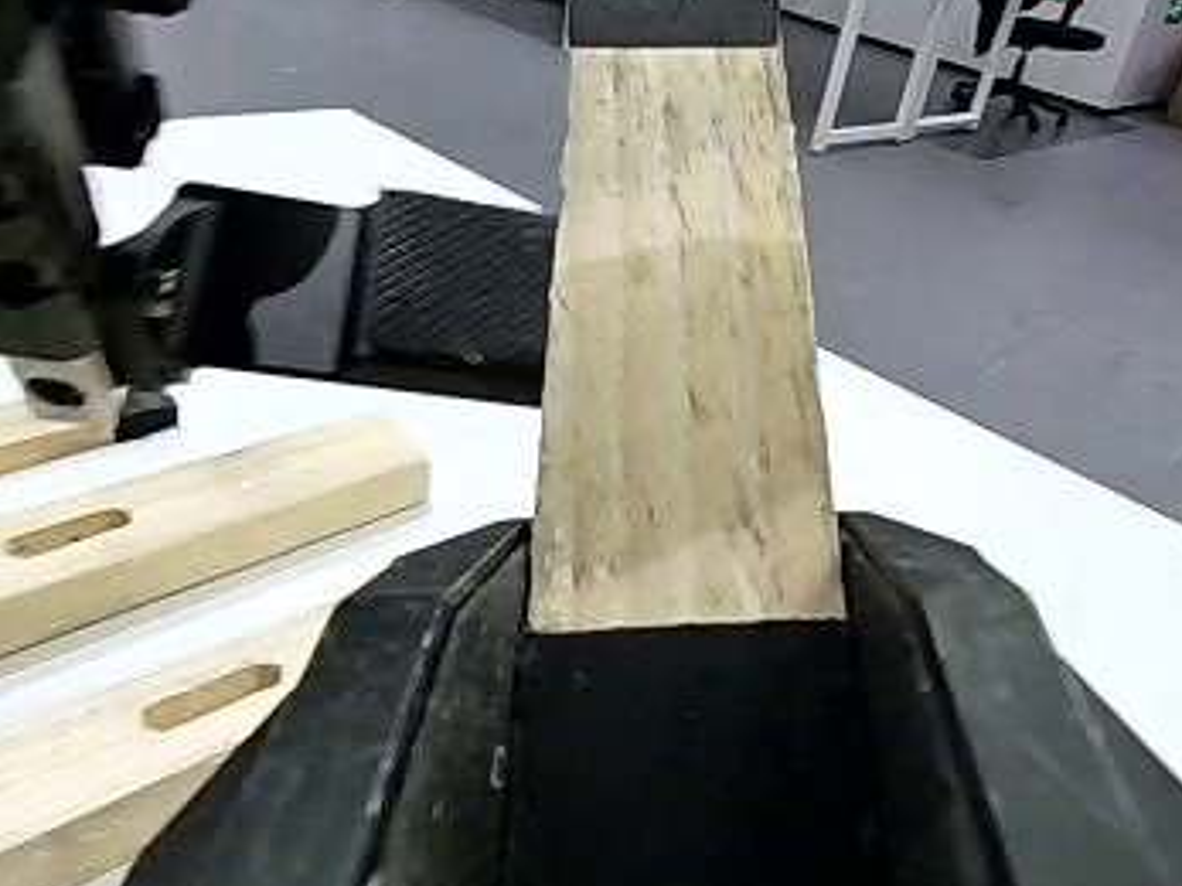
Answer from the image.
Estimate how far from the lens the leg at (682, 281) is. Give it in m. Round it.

0.11 metres

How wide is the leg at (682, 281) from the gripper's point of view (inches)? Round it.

1 inch

